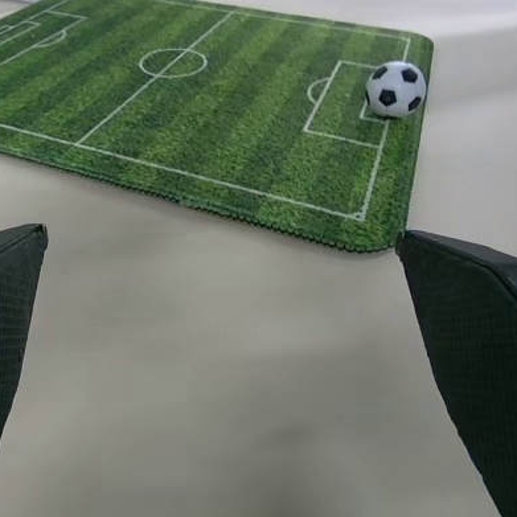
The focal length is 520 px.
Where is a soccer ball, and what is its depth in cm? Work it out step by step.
Location: (396, 90)
Opposite edges: (365, 89), (426, 89)
Apparent size = 426 - 365 = 61 px
Real size ≈ 2.3 cm
Distance = focal length × real size / apparent size = 520 × 2.3 / 61 = 19.6 cm
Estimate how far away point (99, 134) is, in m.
0.199
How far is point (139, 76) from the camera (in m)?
0.241
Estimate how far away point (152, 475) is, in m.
0.100
